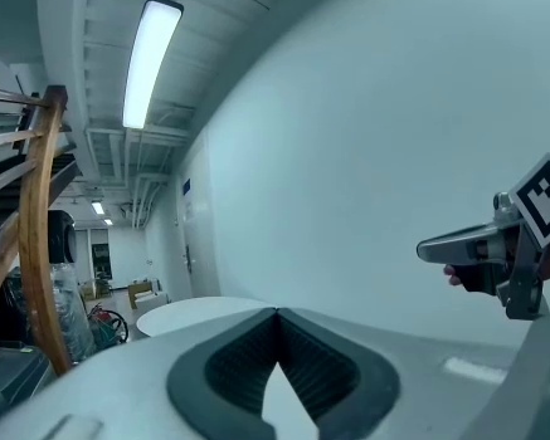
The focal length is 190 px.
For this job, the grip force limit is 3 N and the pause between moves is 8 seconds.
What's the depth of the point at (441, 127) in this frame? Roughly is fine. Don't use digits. three hundred eighty millimetres
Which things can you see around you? I can see a wall, a door, ceiling lights, pipes, a wooden frame, a round white surface, gripper fingers and a device with a black-and-white marker.
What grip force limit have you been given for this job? My grip force limit is 3 N.
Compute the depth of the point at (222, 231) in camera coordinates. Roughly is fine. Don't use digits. one thousand two hundred eighty-nine millimetres
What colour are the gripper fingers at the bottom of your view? They are black.
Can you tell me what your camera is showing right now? I see a room with a large pale wall, ceiling lights and a wooden frame on the left, with dark gripper fingers in front and another gripper-like device with a marker on the right.
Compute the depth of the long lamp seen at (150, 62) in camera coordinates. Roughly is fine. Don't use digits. seven hundred eighty-three millimetres
